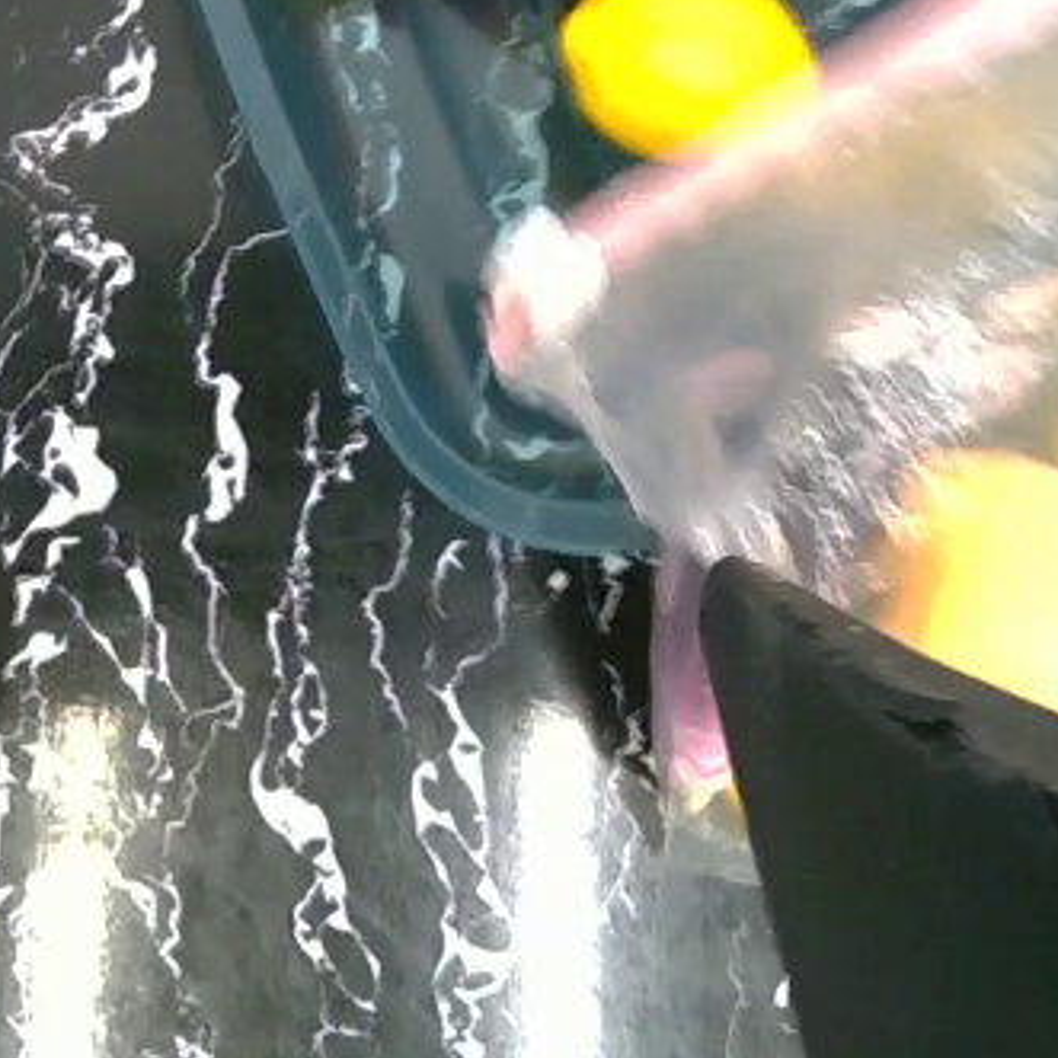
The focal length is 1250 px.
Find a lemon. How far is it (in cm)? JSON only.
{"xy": [676, 52], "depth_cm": 40.4}
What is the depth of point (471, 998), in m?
0.412
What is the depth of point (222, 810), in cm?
42.0
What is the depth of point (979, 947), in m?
0.084
